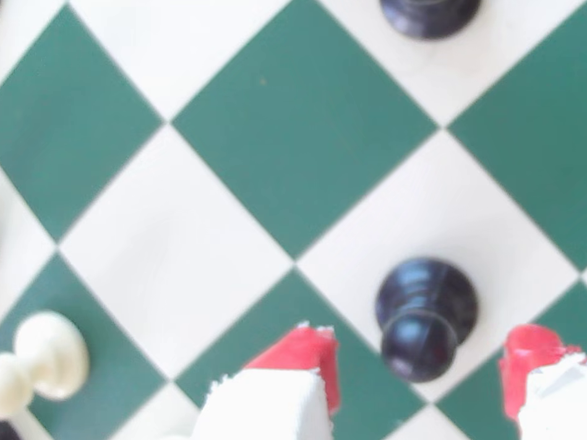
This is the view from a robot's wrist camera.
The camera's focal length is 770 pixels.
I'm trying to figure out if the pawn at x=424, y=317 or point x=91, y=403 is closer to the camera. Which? the pawn at x=424, y=317
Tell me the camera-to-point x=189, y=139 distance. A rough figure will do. roughly 14 cm
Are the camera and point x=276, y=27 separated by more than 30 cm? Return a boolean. false
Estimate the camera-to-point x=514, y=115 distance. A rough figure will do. roughly 13 cm
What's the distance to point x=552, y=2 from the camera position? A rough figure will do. roughly 13 cm
